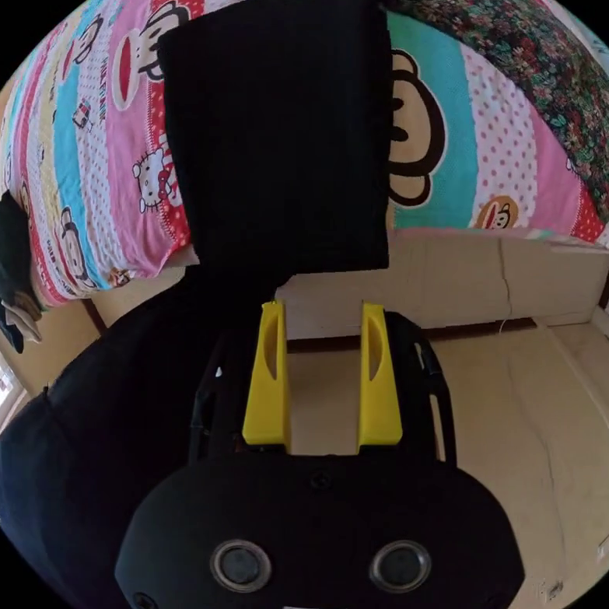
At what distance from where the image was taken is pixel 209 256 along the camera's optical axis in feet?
0.788

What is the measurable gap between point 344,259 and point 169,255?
24.1 centimetres

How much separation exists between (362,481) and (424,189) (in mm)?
276

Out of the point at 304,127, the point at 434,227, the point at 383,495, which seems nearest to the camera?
the point at 383,495

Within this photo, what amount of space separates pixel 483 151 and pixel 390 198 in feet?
0.475

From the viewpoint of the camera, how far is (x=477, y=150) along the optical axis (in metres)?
0.169

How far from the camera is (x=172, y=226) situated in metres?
0.254

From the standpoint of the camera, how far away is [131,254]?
274 mm

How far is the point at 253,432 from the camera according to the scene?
6.1 cm

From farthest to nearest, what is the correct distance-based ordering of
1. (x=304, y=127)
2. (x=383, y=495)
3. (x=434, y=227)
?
(x=434, y=227) > (x=304, y=127) > (x=383, y=495)

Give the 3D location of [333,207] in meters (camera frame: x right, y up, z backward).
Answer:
(0.027, 0.095, -0.200)

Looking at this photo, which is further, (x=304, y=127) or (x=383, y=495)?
(x=304, y=127)

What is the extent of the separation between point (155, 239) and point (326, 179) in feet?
0.801

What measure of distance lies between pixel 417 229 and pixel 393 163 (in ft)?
0.281

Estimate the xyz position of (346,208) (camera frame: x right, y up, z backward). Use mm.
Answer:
(40, 94, -199)

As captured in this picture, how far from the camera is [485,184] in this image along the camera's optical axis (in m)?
0.190

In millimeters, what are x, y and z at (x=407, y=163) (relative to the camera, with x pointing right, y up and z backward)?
(112, 159, -197)

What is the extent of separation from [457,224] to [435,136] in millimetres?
115

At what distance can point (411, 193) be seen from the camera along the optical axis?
0.703ft

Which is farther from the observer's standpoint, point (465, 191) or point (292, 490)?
point (465, 191)

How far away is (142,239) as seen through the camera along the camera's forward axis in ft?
0.854

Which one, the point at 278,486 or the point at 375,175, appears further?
the point at 375,175

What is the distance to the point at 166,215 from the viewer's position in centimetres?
24.6
